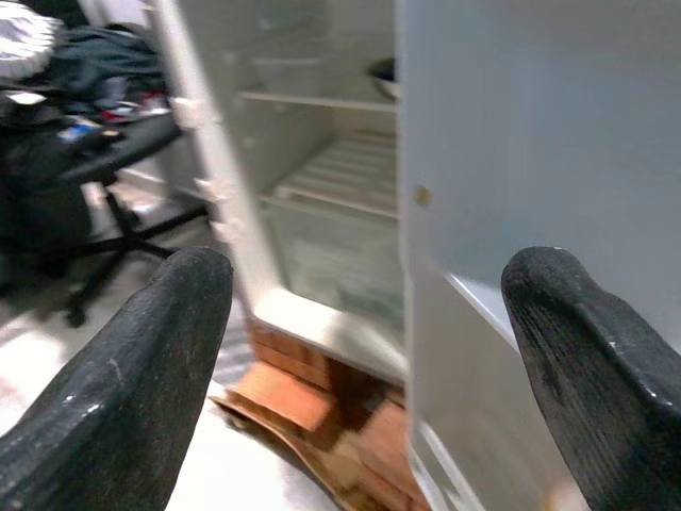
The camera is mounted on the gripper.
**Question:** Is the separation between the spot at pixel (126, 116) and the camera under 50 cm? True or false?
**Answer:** false

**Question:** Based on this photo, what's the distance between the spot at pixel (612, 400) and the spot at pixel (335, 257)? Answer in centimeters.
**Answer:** about 67.7 cm

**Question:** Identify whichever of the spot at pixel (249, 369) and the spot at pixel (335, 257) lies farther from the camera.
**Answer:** the spot at pixel (249, 369)

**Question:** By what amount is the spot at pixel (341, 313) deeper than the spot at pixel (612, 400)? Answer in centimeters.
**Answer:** about 74.4 cm

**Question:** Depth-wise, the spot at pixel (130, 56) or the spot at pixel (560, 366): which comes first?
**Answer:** the spot at pixel (560, 366)

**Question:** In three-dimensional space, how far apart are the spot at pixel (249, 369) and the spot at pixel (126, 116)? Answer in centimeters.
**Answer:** about 69.2 cm

